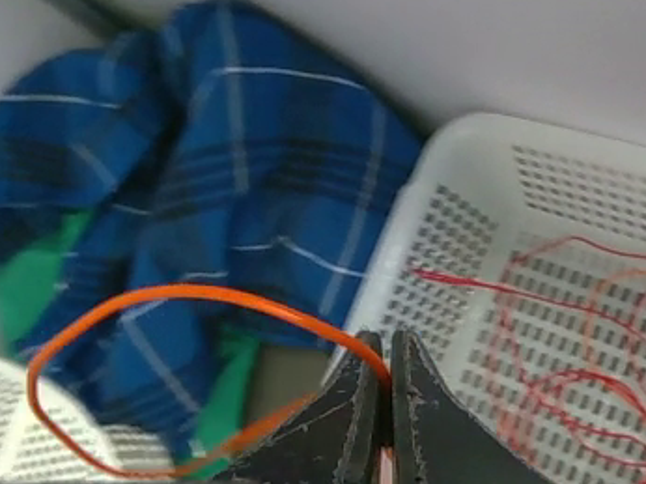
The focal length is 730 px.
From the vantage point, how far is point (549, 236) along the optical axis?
52.3 centimetres

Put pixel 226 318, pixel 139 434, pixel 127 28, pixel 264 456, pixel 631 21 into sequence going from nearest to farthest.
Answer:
pixel 264 456 < pixel 631 21 < pixel 226 318 < pixel 139 434 < pixel 127 28

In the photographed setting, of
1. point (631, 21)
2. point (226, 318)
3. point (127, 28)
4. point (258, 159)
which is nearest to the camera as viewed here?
point (631, 21)

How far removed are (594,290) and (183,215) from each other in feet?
0.924

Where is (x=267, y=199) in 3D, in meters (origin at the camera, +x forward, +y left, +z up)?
(0.477, 0.034, 0.028)

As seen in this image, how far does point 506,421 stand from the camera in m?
0.503

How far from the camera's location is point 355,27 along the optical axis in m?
0.441

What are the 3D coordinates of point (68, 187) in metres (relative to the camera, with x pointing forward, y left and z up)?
(0.544, 0.180, 0.039)

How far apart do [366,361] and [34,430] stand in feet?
2.049

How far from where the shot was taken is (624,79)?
0.352 m

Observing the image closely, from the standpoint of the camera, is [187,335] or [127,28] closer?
[187,335]

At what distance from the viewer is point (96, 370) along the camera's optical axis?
1.771 ft

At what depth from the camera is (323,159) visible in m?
0.483

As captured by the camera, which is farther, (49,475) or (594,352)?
(49,475)

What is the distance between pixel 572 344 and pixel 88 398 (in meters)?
0.343

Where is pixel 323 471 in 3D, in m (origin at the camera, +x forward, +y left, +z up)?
(0.079, 0.000, -0.025)

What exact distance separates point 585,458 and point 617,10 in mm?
302

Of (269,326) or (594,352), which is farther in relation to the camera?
(269,326)

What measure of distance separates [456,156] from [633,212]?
0.121 metres

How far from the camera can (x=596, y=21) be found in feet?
1.031

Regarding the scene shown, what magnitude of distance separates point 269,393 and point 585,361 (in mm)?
257

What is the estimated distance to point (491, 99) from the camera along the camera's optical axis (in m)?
0.452

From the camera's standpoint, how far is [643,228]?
1.526 feet
